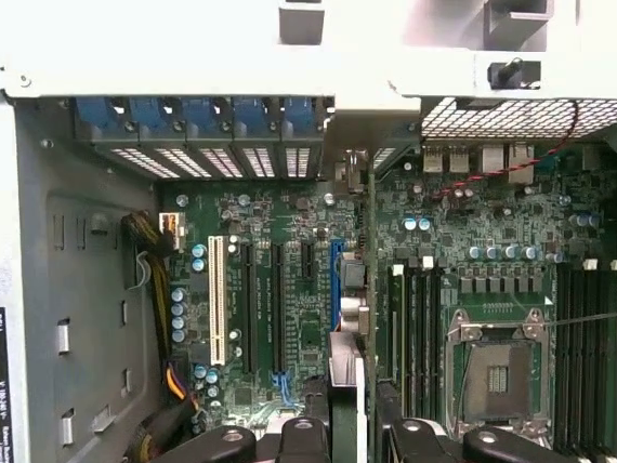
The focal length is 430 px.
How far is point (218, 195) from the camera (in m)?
0.293
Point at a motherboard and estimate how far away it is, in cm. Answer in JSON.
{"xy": [292, 216], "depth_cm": 29.6}
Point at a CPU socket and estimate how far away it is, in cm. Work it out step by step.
Position in the image: (496, 373)
Edge pixels: (444, 372), (548, 371)
Size in pixels = √((548 - 444)² + (372 - 371)²) = 104 px
Actual size ≈ 7.8 cm
Distance from the camera = focal length · actual size / size in pixels = 430 · 7.8 / 104 = 32.2 cm
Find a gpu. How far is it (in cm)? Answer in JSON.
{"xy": [349, 373], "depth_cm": 13.9}
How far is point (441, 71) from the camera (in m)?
0.148
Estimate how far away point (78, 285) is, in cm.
18.7
